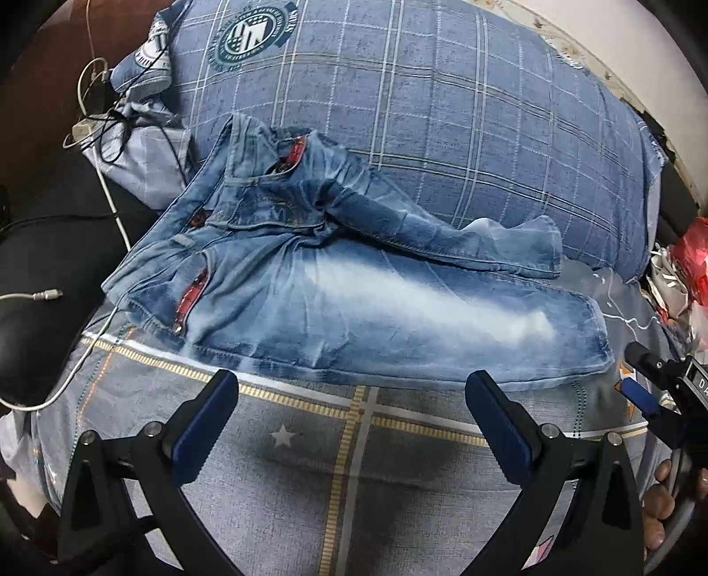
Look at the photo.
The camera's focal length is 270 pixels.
true distance the spot at pixel (470, 256) to the spot at pixel (566, 227): 33.2cm.
more remote of the jeans at (354, 305) and the bed at (354, 465): The jeans.
3D dist the spot at pixel (385, 425) to the jeans at (354, 305): 11.4cm.
d(the bed at (354, 465), the spot at pixel (290, 160)): 36.4cm.
Distance (the spot at pixel (376, 453), the spot at pixel (205, 408)): 14.2cm.
distance from camera to the spot at pixel (385, 425): 19.0cm.
depth to the spot at pixel (470, 256): 31.7cm.
less depth (the spot at pixel (566, 227) vs the spot at pixel (376, 453)): The spot at pixel (376, 453).
